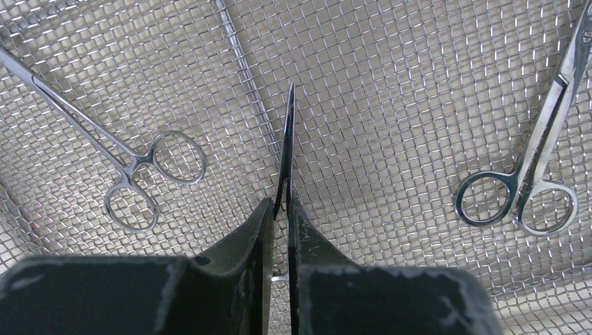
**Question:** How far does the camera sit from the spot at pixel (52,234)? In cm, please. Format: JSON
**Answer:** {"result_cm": 16.8}

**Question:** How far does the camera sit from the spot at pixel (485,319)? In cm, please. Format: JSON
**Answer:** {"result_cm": 3.0}

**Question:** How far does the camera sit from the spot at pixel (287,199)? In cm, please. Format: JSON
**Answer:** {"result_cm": 14.9}

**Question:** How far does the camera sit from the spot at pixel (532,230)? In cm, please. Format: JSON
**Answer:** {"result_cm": 15.0}

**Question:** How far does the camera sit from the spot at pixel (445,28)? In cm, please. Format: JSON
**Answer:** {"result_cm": 12.7}

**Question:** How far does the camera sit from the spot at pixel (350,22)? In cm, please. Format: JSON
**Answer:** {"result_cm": 12.9}

